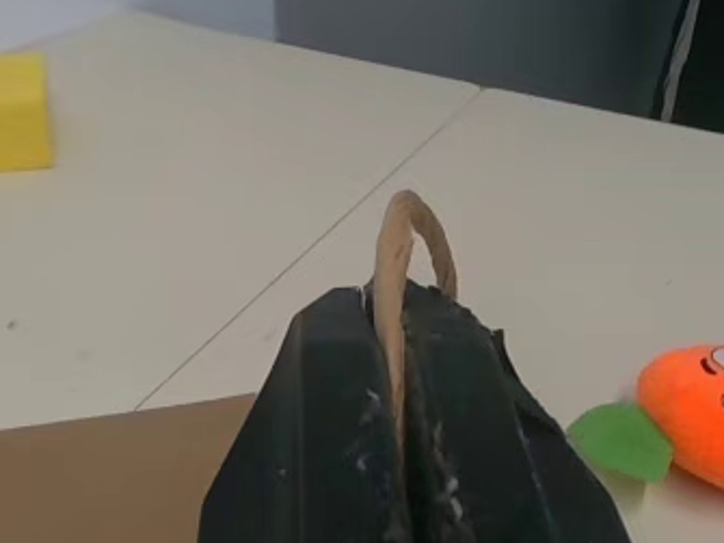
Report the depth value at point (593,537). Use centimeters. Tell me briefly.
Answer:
About 6.3 cm.
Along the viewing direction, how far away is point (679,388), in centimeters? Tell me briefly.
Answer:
Point (679,388) sits about 34.1 cm away.
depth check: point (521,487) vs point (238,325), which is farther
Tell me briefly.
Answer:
Point (238,325), I'd say.
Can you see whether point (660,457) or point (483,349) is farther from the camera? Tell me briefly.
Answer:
It's point (660,457).
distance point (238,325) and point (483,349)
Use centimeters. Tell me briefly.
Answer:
Just about 34.6 cm.
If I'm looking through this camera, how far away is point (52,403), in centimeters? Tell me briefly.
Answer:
I'd say 35.5 cm.
